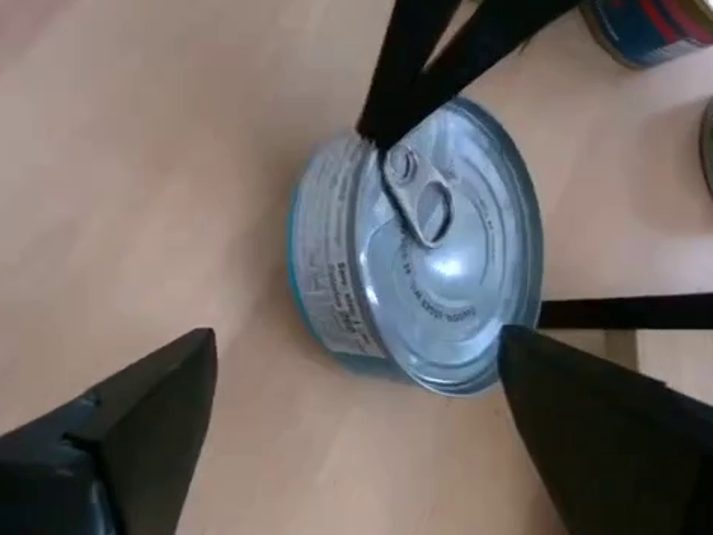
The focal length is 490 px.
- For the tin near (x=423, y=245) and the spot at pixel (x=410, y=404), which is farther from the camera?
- Looks like the spot at pixel (x=410, y=404).
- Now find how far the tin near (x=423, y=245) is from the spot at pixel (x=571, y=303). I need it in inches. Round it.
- Best guess: 3 inches.
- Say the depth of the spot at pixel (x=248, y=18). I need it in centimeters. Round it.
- Approximately 16 centimeters.
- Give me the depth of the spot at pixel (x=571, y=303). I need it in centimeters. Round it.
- Close to 19 centimeters.
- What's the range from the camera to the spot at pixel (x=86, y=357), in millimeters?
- Roughly 127 millimeters from the viewpoint.
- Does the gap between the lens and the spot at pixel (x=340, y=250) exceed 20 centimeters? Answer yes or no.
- No
